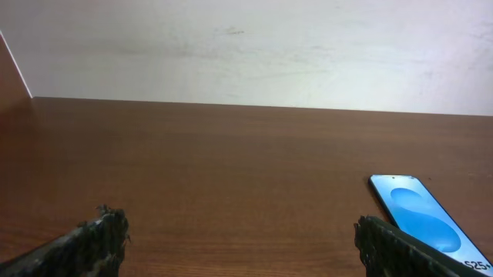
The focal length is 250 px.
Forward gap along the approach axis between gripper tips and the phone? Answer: 172 mm
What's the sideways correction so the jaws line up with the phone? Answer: 221 mm right
